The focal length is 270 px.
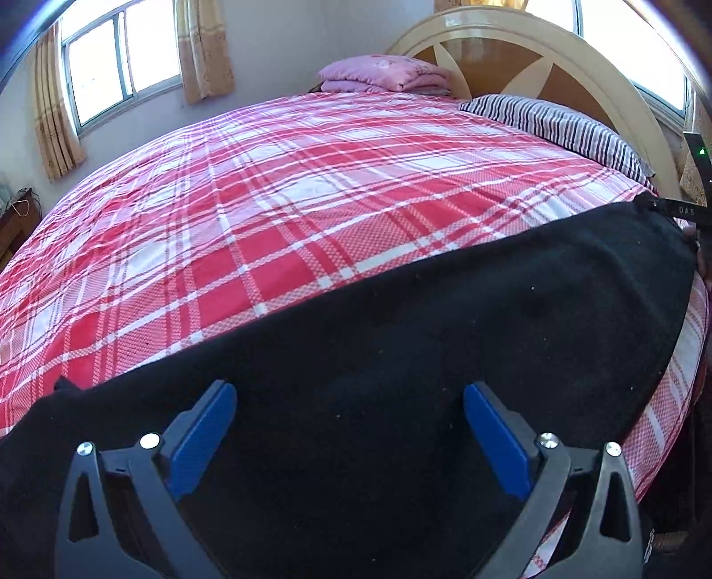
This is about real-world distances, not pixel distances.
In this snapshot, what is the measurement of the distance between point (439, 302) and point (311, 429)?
83 millimetres

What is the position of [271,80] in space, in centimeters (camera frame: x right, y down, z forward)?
(-58.4, -170.4, 149.7)

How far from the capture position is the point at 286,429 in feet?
0.317

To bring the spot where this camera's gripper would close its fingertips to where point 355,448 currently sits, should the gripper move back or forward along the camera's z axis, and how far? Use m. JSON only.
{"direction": "back", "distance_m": 0.039}

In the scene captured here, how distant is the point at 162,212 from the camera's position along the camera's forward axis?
24.9 centimetres

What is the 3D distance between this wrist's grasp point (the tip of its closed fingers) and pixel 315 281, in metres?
0.056

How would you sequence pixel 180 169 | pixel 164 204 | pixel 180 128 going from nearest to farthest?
pixel 164 204 < pixel 180 169 < pixel 180 128

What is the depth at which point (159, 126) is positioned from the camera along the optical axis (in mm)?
1320

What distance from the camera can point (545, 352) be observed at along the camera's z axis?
104 millimetres

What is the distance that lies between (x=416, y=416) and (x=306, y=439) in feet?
0.143

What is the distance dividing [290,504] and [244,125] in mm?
743

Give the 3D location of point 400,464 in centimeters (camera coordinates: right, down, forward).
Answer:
(1.9, 6.0, 8.7)

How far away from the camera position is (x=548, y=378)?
0.315ft

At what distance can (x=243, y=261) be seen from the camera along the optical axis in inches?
6.82

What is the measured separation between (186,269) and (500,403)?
208 mm

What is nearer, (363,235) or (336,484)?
(336,484)

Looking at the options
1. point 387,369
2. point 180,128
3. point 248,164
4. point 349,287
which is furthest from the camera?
point 180,128

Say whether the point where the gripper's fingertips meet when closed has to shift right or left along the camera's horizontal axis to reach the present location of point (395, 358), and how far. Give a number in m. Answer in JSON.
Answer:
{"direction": "right", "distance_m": 0.021}

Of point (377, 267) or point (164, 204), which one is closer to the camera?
point (377, 267)

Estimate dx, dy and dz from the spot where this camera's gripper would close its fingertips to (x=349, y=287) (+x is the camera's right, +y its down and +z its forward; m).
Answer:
(0.001, -0.042, 0.001)

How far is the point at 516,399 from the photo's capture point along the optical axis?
0.095 metres

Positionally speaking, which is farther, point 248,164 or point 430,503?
point 248,164

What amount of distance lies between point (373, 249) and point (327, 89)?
1426 mm

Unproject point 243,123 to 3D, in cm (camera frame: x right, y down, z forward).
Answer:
(-29.0, -50.3, 59.6)

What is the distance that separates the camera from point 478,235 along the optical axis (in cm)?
17.4

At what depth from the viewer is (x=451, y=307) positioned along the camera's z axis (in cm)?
12.5

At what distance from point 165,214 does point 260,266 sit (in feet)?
0.612
